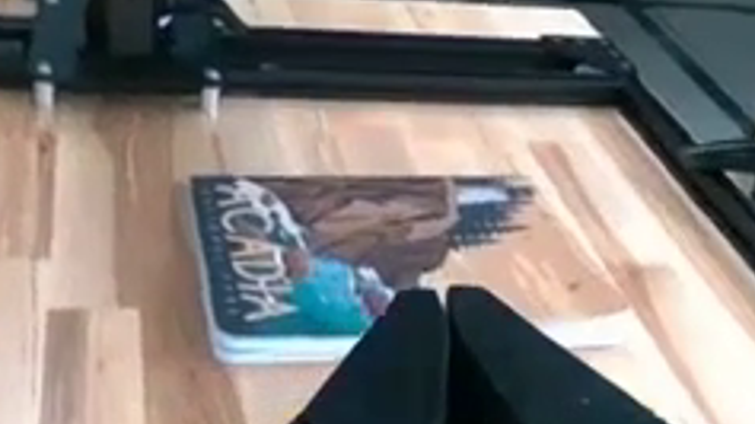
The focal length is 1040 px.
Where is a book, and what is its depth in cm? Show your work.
Location: (316, 243)
Edges: (202, 269), (600, 269)
Size in the image = 600 - 202 = 398 px
Actual size ~ 22.4 cm
Depth = focal length * actual size / size in the image = 1040 * 22.4 / 398 = 58.5 cm
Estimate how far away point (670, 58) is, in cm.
293.6
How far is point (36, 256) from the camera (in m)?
0.526
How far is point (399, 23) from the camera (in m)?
0.823
